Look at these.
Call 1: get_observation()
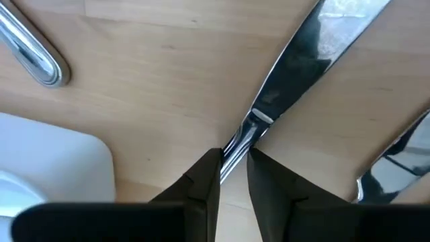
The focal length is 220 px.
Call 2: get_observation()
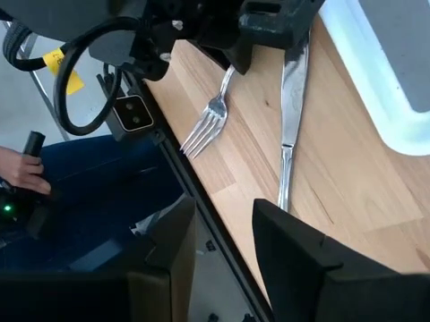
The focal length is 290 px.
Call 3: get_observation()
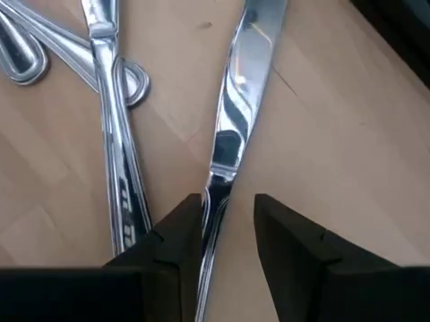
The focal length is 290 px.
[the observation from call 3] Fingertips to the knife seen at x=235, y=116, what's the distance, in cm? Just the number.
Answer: 4.4
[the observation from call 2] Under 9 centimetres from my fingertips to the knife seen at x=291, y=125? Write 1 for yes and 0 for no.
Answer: 0
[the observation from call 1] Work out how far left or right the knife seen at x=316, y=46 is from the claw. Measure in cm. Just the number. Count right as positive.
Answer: 2.6
